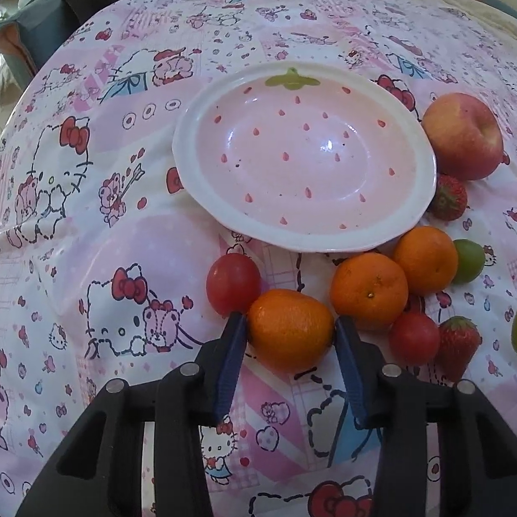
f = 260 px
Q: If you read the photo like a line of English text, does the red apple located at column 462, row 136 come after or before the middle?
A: after
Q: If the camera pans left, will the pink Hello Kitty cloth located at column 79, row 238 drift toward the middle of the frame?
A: yes
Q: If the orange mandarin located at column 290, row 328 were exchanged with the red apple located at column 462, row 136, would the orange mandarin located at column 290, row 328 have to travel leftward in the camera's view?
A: no
